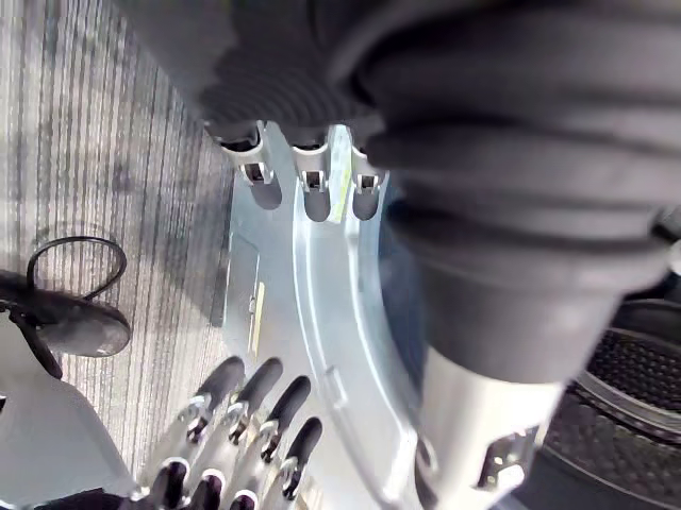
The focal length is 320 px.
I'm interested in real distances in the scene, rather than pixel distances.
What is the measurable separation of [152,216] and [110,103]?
13.8 cm

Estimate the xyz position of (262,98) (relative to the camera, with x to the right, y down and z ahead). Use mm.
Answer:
(-22, -42, 80)

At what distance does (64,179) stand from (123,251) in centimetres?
10.7

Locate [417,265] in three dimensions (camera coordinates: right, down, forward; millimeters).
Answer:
(15, 0, 73)

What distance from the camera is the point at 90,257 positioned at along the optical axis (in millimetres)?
420

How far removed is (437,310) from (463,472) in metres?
0.05

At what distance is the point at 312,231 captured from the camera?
26.5 cm

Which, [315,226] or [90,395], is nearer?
[315,226]

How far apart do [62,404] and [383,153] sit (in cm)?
29.6

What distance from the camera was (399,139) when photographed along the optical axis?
0.06m

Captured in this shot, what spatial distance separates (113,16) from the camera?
1.120 feet

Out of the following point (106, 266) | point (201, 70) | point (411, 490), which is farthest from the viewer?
point (106, 266)

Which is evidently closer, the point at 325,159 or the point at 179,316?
the point at 325,159

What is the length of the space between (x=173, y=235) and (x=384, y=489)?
41.5 cm

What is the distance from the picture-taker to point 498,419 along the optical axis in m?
0.08

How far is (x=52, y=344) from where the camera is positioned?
0.42 m

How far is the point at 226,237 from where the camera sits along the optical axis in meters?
0.50

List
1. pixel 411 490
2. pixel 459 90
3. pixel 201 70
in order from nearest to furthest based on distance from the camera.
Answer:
pixel 459 90, pixel 201 70, pixel 411 490

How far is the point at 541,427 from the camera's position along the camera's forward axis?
0.266 feet

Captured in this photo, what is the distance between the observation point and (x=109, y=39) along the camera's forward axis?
0.35m

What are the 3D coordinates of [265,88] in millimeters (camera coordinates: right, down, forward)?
(-20, -42, 76)
